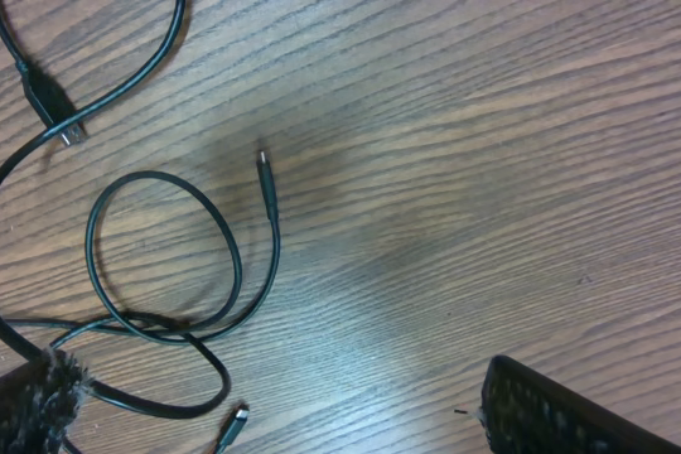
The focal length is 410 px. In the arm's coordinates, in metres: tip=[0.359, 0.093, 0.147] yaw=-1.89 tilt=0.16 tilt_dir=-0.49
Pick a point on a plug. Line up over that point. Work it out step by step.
Plug: pixel (47, 96)
Spot straight below the gripper: (280, 216)
Offset right in the image ≈ -0.127 m
Offset up in the image ≈ 0.068 m
Image right, in the arm's axes = (cos(yaw), sin(yaw)) = (cos(-1.89), sin(-1.89)) = (-0.314, -0.949)
Image up, in the arm's axes = (-sin(yaw), cos(yaw)) = (0.949, -0.314)
Move = offset right × image right + offset up × image up = -0.127 × (-0.314, -0.949) + 0.068 × (0.949, -0.314) = (0.104, 0.099) m
New position = tip + move = (0.359, 0.093) + (0.104, 0.099) = (0.463, 0.192) m
Length of the move = √(0.104² + 0.099²) = 0.144 m
Lined up already (within 0.02 m)? 0.144 ≥ 0.02, so no
